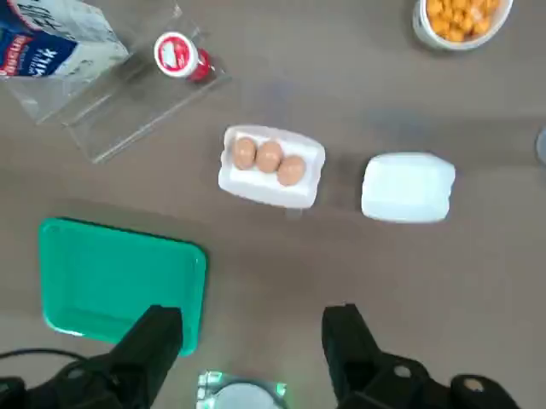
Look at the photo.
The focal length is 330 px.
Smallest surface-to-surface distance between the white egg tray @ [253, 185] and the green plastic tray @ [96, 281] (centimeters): 13.2
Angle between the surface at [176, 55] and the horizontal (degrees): 6
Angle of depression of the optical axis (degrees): 73
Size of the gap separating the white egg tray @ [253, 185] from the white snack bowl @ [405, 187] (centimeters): 7.1
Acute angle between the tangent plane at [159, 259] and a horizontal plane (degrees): 0
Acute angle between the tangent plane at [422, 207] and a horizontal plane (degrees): 12
